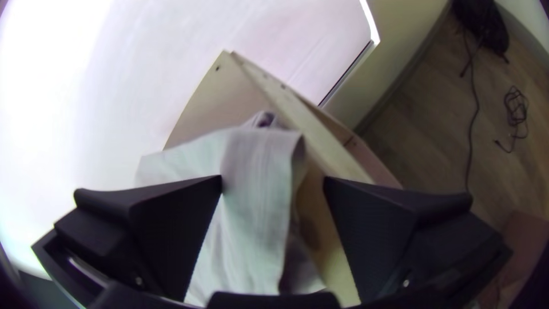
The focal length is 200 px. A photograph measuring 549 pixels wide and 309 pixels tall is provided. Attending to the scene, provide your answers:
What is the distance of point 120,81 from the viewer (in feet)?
0.839

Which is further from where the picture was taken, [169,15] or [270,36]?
[270,36]

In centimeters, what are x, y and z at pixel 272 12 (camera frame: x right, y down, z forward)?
(-0.2, -21.2, 31.0)

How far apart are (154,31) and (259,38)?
7.39 inches

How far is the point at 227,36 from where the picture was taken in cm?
30.6

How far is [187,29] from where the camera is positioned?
10.47 inches

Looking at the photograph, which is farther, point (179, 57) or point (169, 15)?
point (179, 57)

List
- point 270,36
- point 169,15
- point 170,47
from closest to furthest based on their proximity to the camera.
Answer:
1. point 169,15
2. point 170,47
3. point 270,36

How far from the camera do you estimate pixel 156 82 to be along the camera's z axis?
0.297 metres

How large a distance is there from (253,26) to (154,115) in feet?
0.821

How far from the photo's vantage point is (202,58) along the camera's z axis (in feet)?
1.026

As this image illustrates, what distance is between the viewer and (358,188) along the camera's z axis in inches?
2.93

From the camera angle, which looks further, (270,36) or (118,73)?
(270,36)

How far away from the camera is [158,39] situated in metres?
0.252

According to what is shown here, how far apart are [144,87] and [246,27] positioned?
0.689ft

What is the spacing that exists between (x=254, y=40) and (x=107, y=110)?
0.312 metres

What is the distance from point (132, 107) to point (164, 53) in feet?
0.398

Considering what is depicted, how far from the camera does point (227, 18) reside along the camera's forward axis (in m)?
0.285

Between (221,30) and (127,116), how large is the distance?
23.9cm

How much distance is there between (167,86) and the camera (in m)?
0.314

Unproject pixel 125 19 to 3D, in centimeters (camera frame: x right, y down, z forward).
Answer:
(-22.5, -16.9, 19.9)

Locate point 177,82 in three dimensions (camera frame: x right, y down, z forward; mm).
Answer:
(-173, -88, 318)

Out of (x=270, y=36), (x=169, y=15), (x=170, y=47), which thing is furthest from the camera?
(x=270, y=36)
